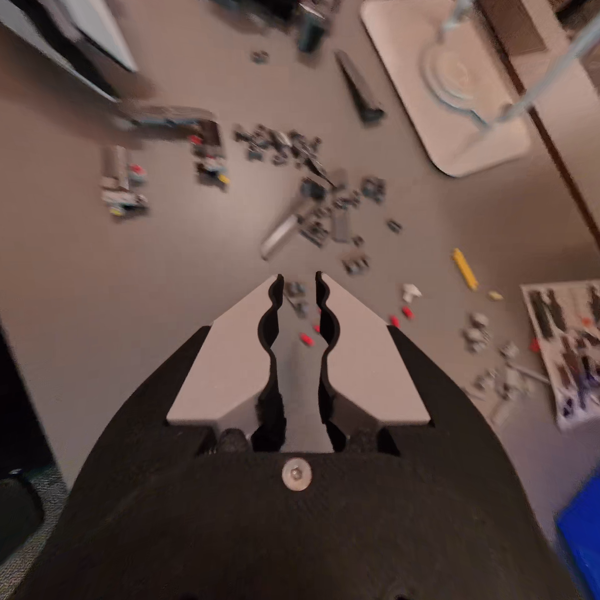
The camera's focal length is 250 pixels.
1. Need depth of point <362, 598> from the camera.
3.6 centimetres.
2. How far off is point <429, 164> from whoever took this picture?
27.3 centimetres.
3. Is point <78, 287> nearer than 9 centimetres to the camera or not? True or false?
False.
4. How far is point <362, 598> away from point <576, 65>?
67.2 centimetres.
